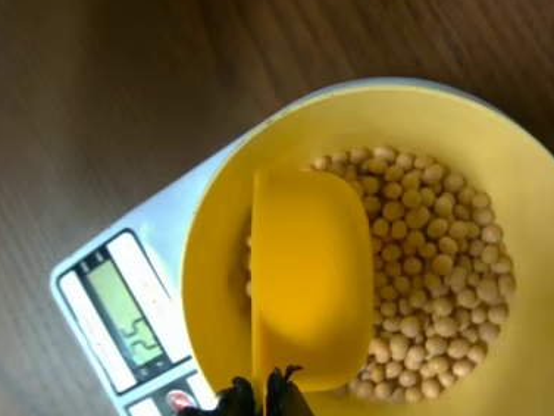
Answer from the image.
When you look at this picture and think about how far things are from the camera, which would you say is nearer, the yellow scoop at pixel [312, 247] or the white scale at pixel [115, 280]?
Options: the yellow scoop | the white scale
the yellow scoop
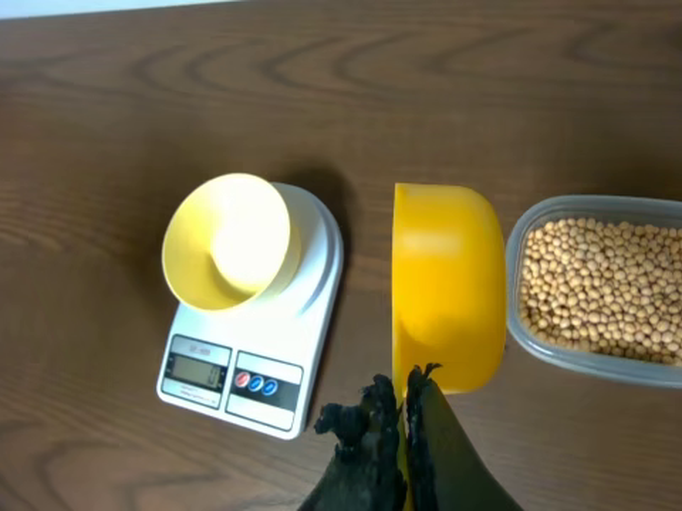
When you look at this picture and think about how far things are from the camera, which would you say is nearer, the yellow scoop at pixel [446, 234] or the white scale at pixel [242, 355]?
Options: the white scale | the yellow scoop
the yellow scoop
